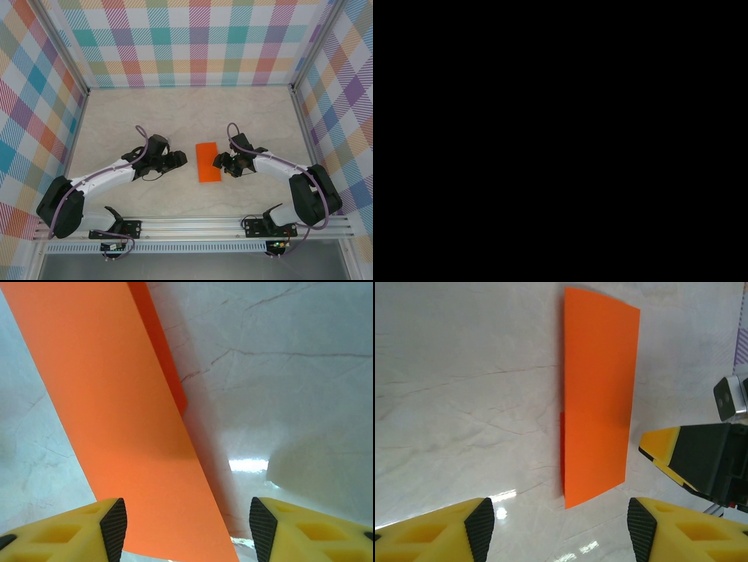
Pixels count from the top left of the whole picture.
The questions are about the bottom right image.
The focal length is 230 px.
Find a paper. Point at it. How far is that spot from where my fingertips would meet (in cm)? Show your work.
Where the fingertips would meet: at (560, 509), depth ≈ 9.3 cm
Paper: at (599, 392), depth ≈ 22.4 cm
Forward = object depth - fingertip depth = 22.4 - 9.3 = 13.1 cm
Right of the fingertips ≈ 4.0 cm
Down from the fingertips ≈ -6.4 cm
Total distance = √(forward² + right² + down²) = √(13.1² + 4.0² + (-6.4)²) = 15.1 cm
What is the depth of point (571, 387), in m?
0.201
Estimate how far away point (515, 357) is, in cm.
17.4
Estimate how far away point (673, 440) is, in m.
0.195
